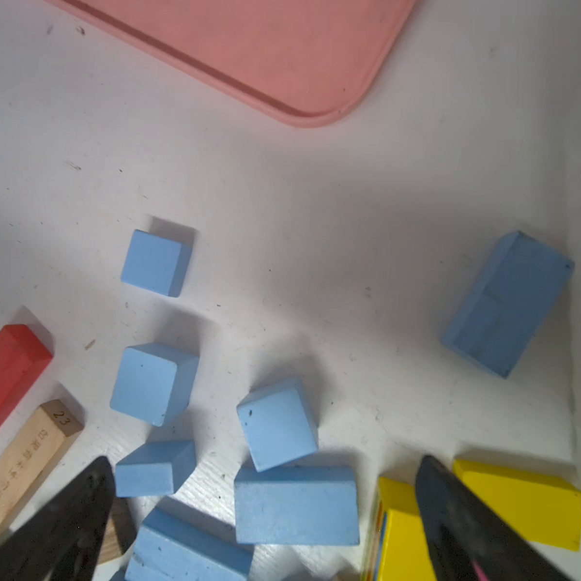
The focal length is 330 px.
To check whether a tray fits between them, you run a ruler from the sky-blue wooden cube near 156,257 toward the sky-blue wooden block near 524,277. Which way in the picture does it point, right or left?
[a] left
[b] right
[b] right
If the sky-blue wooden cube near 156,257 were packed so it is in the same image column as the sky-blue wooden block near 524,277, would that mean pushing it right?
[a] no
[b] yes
[b] yes
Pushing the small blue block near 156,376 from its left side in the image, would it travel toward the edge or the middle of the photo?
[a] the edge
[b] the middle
[b] the middle
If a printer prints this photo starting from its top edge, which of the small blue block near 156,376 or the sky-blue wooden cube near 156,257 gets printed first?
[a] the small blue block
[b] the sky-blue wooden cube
[b] the sky-blue wooden cube
